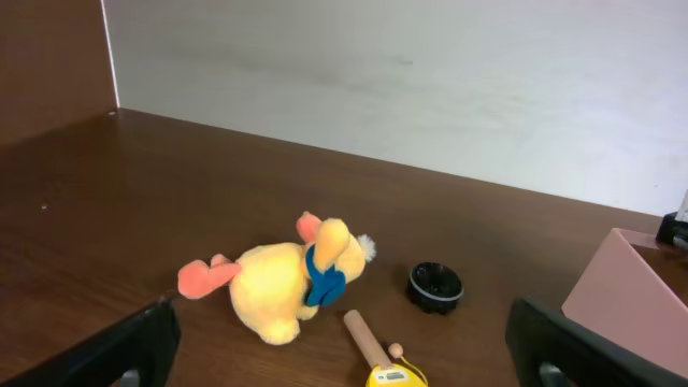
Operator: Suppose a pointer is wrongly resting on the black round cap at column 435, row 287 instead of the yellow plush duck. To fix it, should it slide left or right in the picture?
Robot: left
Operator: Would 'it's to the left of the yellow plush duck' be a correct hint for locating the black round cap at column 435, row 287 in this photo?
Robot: no
